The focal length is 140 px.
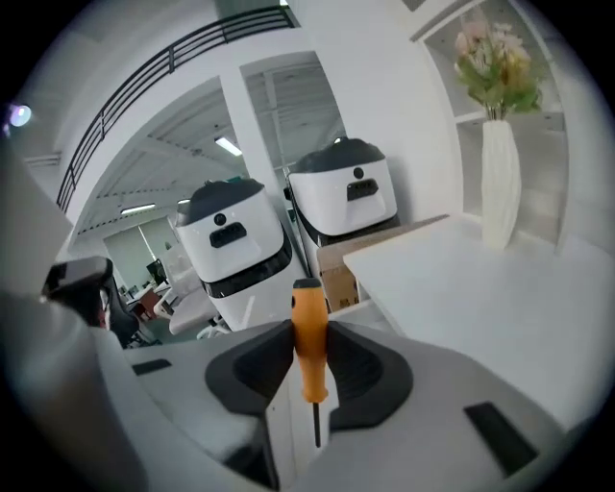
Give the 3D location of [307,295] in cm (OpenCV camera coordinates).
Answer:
(-0.1, 3.3, 9.9)

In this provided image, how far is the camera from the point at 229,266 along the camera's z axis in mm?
643

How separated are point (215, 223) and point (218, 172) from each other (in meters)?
4.81

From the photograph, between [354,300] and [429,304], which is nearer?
[429,304]

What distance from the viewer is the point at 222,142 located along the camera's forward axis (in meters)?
2.10

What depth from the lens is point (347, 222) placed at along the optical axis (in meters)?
0.66

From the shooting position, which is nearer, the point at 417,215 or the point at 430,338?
the point at 430,338

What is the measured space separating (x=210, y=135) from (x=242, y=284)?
3044 mm

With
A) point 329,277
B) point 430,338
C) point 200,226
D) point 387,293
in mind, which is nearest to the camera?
point 430,338

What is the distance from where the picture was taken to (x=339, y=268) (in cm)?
43.1

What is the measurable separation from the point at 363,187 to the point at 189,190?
234.32 inches

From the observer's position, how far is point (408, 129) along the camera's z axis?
0.54 metres

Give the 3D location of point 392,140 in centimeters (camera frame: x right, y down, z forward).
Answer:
(50.0, -64.8, 69.1)

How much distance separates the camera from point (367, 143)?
59.2 cm

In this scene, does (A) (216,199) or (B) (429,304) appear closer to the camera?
(B) (429,304)

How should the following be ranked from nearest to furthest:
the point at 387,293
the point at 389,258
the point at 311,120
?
1. the point at 387,293
2. the point at 389,258
3. the point at 311,120

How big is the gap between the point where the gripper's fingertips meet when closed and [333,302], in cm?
41.1

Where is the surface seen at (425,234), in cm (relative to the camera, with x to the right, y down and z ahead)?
(26.7, -3.0, 28.5)

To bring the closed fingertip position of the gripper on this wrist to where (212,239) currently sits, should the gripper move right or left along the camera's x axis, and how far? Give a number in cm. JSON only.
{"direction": "left", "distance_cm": 42.8}

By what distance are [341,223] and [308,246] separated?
0.839 ft

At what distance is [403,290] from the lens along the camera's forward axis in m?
0.18

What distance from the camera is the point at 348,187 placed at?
24.20 inches

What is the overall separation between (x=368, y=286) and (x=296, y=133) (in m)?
4.66

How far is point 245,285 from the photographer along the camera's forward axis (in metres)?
0.69

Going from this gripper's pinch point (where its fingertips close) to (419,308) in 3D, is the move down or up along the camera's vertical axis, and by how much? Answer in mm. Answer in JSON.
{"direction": "down", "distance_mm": 23}

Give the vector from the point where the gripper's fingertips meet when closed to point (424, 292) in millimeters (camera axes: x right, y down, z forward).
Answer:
(164, 8, 58)

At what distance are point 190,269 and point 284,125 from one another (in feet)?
11.88
